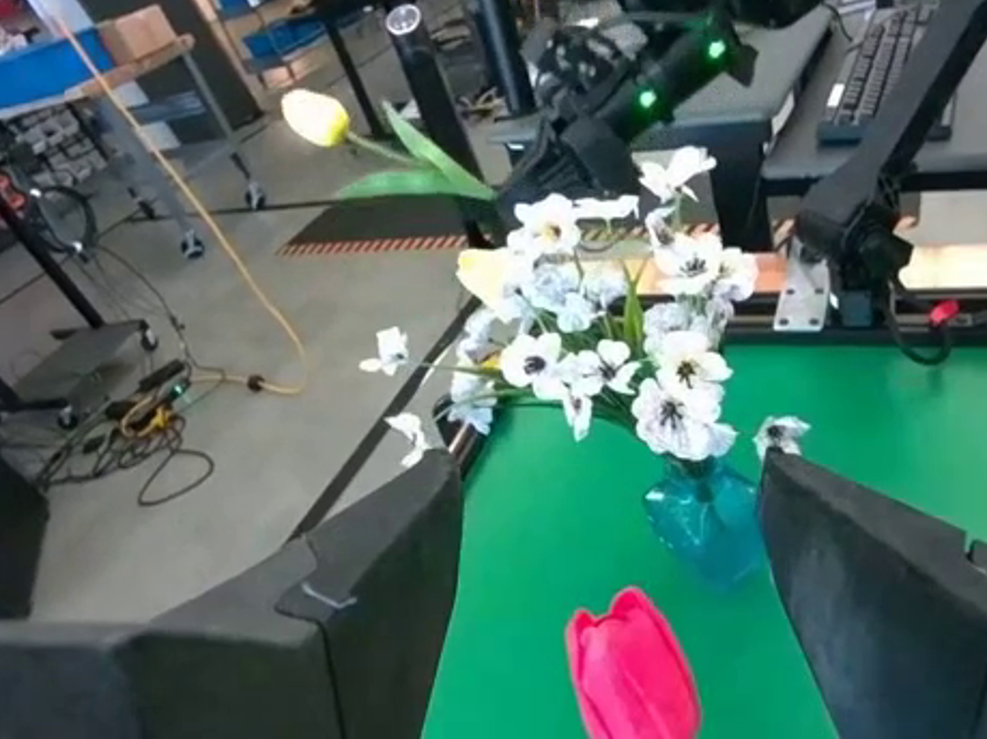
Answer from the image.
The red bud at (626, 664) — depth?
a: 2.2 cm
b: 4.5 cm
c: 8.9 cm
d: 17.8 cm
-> d: 17.8 cm
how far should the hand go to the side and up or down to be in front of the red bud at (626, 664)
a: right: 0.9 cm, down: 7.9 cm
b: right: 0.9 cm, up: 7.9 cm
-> a: right: 0.9 cm, down: 7.9 cm
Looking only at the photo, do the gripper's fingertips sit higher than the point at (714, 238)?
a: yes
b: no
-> b: no
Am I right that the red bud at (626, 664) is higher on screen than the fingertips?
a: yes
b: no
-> b: no
